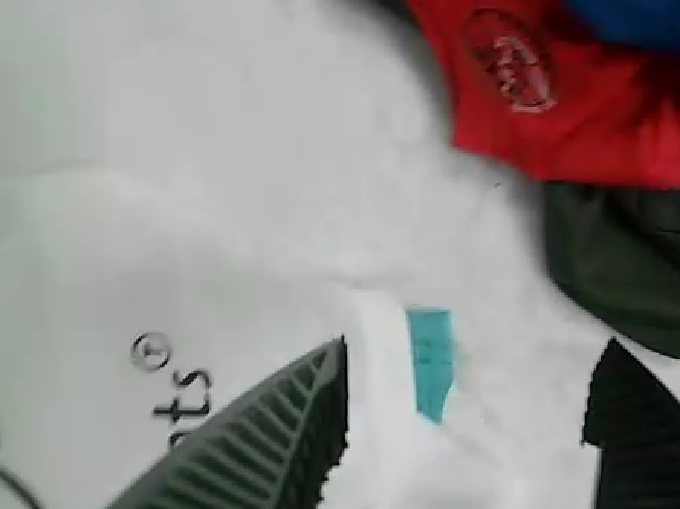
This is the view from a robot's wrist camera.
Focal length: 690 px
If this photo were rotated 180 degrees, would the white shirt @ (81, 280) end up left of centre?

No

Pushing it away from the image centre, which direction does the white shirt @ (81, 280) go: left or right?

Left

